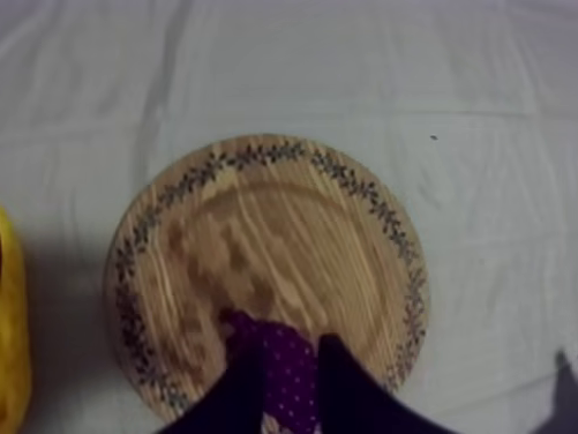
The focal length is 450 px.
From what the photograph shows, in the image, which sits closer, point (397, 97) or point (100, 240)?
point (100, 240)

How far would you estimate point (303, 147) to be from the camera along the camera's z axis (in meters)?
0.49

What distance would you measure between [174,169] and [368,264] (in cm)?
22.6

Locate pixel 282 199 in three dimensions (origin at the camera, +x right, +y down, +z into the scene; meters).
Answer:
(-0.007, -0.019, 0.471)

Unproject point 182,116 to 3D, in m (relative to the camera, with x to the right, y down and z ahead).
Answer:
(-0.116, -0.111, 0.473)

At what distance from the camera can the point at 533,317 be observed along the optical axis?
49.5cm

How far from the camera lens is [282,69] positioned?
51.2cm

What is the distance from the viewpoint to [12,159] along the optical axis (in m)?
0.42

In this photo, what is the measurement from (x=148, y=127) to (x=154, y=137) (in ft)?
0.05

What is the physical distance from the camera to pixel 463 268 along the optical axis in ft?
1.61

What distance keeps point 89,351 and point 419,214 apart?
38.4 centimetres

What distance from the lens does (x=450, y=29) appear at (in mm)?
566

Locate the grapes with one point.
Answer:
[283,363]

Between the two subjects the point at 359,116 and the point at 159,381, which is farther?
the point at 359,116

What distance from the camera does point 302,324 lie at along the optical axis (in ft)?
1.46

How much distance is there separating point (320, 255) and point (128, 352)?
0.22m

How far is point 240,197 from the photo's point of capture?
462 millimetres
